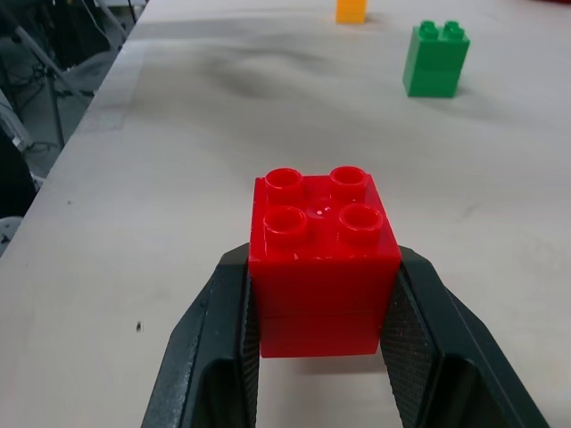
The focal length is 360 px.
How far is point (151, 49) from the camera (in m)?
0.32
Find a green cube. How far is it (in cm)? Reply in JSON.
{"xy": [435, 57], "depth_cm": 22.0}
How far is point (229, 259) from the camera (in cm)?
8.0
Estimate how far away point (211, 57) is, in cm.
29.9
